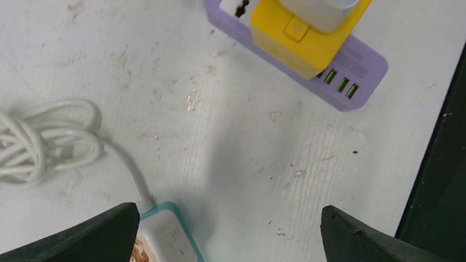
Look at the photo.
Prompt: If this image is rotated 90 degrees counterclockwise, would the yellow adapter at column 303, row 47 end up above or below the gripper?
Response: above

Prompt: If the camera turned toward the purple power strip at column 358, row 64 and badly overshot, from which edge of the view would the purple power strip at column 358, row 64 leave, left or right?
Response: left

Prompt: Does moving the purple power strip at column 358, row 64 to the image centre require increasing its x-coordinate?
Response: no

